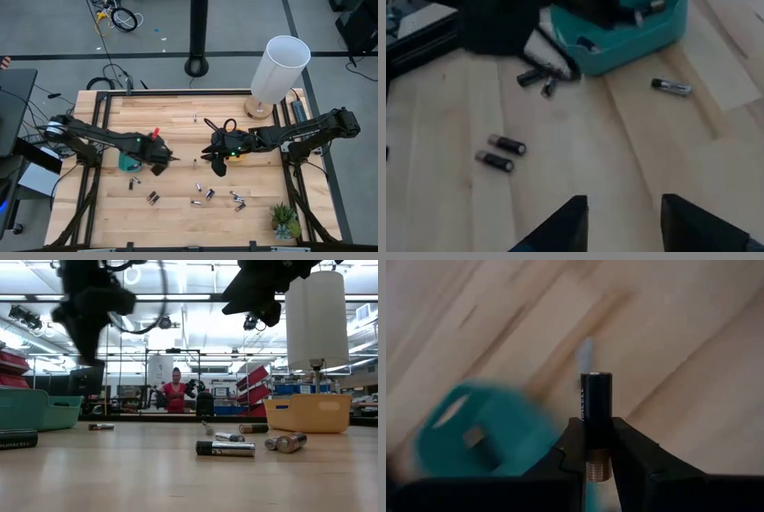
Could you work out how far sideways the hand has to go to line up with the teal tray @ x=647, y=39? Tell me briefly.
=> From here, 5.5 cm to the right.
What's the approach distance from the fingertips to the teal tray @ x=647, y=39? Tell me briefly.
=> 30.7 cm in the pointing direction.
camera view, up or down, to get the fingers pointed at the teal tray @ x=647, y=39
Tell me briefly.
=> Up, toward the teal tray @ x=647, y=39.
